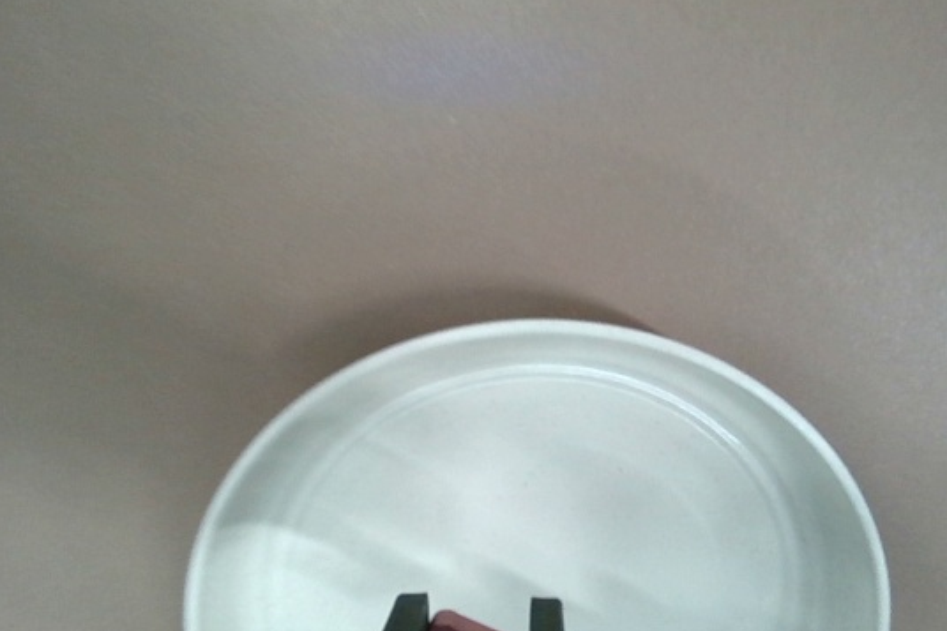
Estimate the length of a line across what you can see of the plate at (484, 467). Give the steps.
Physical size ≈ 17.8 cm
Opposite edges: (218, 491), (883, 565)
Size in the image = √((883 - 218)² + (565 - 491)²) = 669 px
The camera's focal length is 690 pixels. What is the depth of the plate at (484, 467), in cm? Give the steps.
Distance from the camera = focal length × physical size / size in the image = 690 × 17.8 / 669 = 18.4 cm
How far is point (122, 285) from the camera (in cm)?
18.4
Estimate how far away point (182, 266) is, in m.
0.183
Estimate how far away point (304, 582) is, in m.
0.203
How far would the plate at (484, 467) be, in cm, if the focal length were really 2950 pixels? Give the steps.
Distance from the camera = focal length × physical size / size in the image = 2950 × 17.8 / 669 = 78.5 cm
